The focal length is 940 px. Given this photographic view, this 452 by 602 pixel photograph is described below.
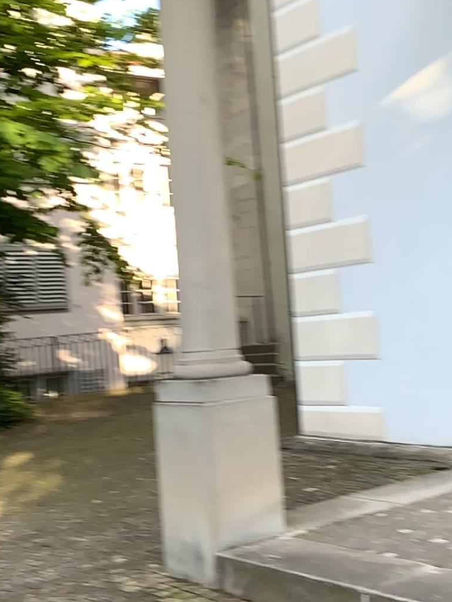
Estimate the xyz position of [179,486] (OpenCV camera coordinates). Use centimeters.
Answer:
(-21, 85, 430)

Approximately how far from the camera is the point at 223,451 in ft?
14.0

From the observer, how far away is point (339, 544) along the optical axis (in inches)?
161

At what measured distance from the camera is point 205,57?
177 inches

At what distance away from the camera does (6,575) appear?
457cm

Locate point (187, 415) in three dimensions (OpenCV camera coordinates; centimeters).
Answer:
(-17, 52, 427)

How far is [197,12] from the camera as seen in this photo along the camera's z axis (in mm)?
4448

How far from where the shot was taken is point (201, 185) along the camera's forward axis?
4.44 meters

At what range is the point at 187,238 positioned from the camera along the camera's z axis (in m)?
4.47

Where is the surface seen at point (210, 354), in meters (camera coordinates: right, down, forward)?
(-0.07, 0.25, 4.40)

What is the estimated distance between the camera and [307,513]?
474 centimetres

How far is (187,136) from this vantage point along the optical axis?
14.7 ft
